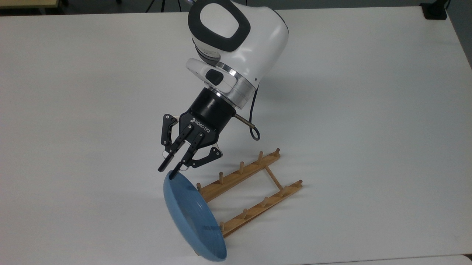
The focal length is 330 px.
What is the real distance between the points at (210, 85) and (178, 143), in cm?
12.1
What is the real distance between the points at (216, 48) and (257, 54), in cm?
7.7
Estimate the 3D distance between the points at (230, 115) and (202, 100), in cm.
5.8
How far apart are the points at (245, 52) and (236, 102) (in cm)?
9.1
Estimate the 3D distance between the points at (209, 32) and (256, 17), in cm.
8.9
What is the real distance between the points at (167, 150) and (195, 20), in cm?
23.9
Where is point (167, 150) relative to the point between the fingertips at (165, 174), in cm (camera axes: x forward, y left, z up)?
-0.5, -0.4, 4.6
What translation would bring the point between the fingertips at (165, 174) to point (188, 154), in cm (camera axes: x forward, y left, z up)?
-1.1, -4.5, 3.9
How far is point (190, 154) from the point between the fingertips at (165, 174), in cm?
6.3
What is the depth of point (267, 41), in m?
0.580
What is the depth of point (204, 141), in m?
0.603
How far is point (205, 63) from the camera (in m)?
0.543
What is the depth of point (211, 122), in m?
0.583
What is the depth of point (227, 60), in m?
0.587
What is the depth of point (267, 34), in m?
0.580
